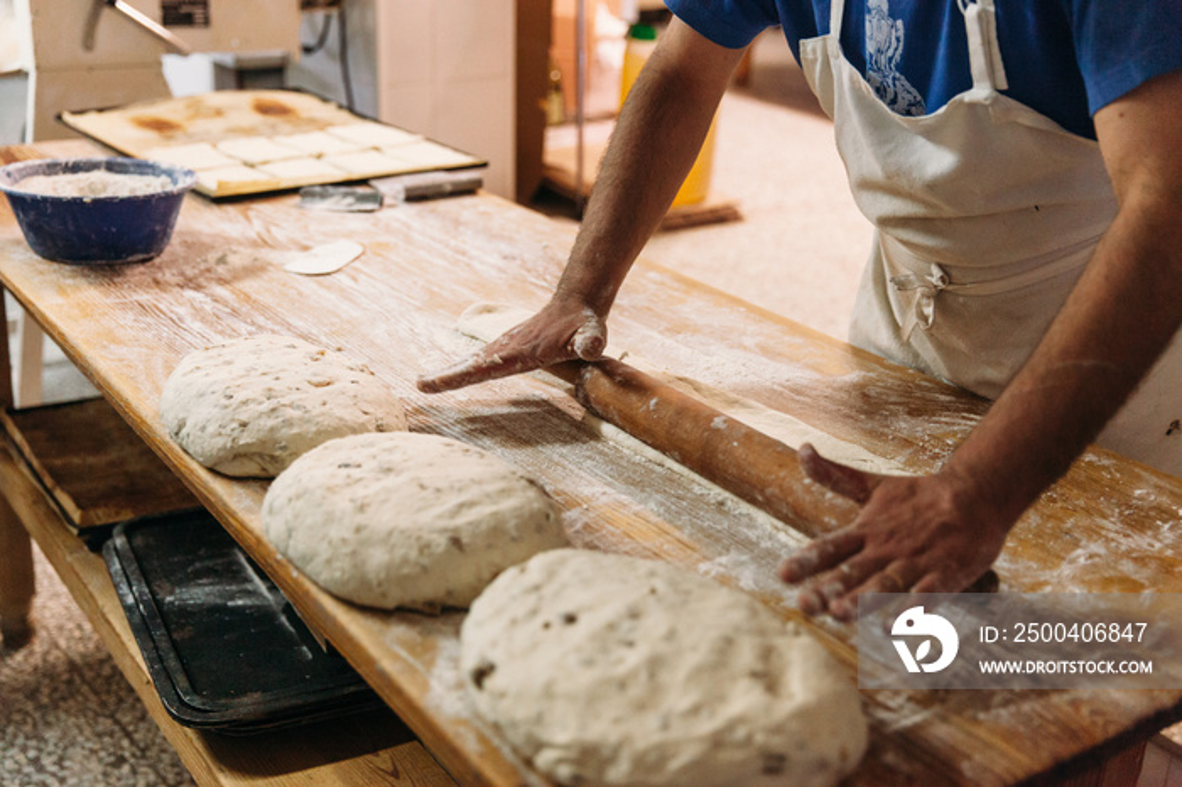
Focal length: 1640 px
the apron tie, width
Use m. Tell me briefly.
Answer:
0.05 m, roughly.
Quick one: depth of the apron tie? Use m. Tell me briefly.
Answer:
Estimated at 1.79 m.
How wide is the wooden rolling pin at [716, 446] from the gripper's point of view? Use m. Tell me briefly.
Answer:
Somewhere near 0.06 m.
